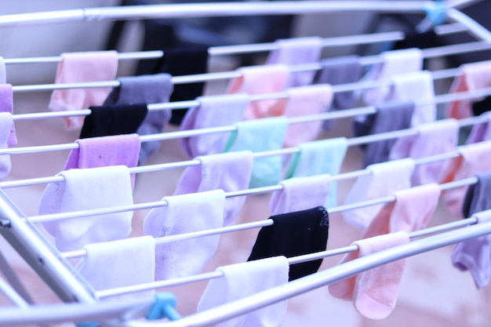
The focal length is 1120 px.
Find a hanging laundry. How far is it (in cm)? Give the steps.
Pixel: (86, 199)
Opposite edges: (46, 229), (130, 183)
Size in the image = √((130 - 46)² + (229 - 183)²) = 96 px
True size ≈ 9.9 cm
Distance = focal length · true size / size in the image = 1120 · 9.9 / 96 = 115.5 cm
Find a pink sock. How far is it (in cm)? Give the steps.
Pixel: (374, 280)
Opposite edges: (360, 314), (391, 233)
Size in the image = √((391 - 360)² + (314 - 233)²) = 87 px
True size ≈ 9.5 cm
Distance = focal length · true size / size in the image = 1120 · 9.5 / 87 = 122.3 cm
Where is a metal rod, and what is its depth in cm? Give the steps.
Pixel: (269, 222)
Opposite edges: (65, 256), (476, 181)
Size in the image = √((476 - 65)² + (256 - 181)²) = 418 px
True size ≈ 43.2 cm
Distance = focal length · true size / size in the image = 1120 · 43.2 / 418 = 115.8 cm
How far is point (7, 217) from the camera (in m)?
1.060
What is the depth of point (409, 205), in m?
1.304
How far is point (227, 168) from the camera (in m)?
1.255
